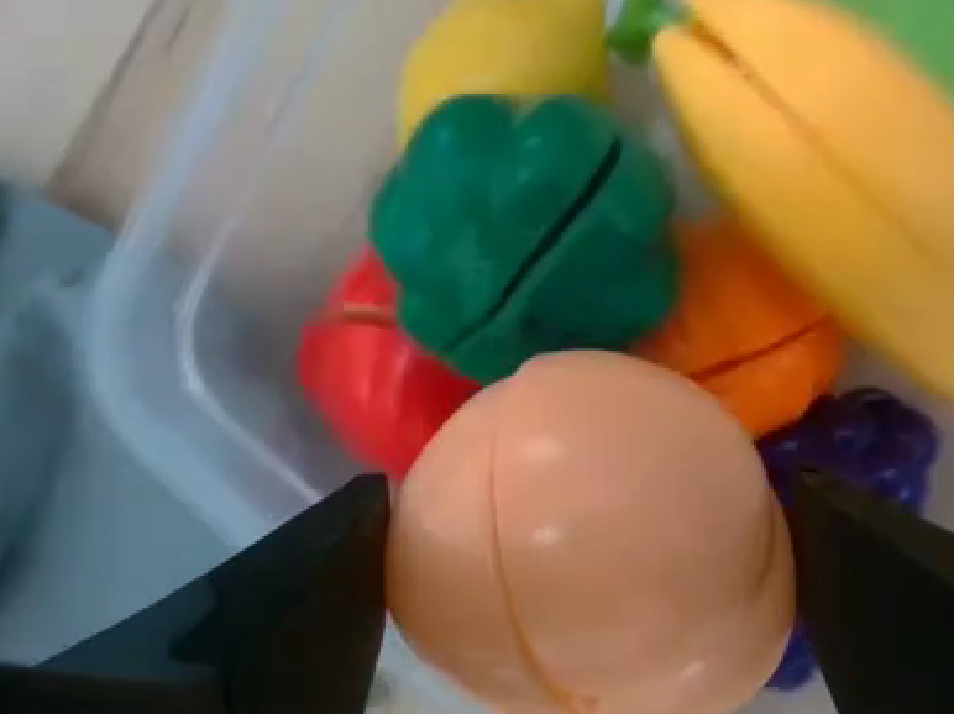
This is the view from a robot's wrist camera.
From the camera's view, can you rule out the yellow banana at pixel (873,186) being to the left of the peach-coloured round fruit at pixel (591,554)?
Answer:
yes
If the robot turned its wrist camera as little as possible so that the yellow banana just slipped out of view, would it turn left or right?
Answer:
left
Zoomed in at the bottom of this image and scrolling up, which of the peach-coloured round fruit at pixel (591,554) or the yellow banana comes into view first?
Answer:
the peach-coloured round fruit
